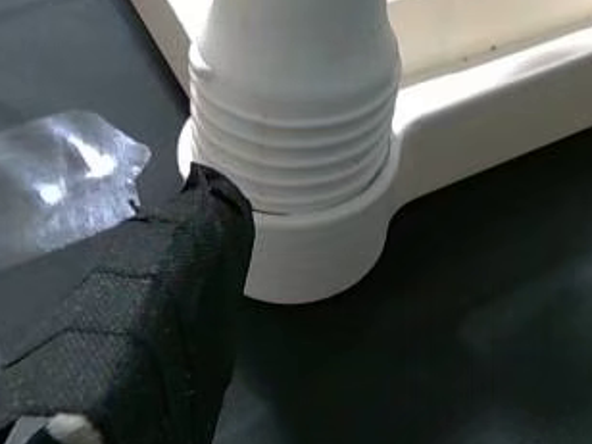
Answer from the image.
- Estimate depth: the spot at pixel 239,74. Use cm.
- I'd say 14.0 cm.
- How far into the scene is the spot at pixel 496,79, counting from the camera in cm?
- 17.5 cm.
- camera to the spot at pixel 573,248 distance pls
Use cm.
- About 18.3 cm from the camera.
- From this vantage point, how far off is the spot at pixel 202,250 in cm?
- That's 8.5 cm.
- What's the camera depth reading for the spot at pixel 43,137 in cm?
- About 21.0 cm.
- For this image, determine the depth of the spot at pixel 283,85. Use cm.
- Maybe 13.8 cm.
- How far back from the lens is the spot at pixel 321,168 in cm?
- Maybe 14.8 cm.
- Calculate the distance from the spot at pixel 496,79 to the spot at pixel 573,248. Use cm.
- 4.5 cm
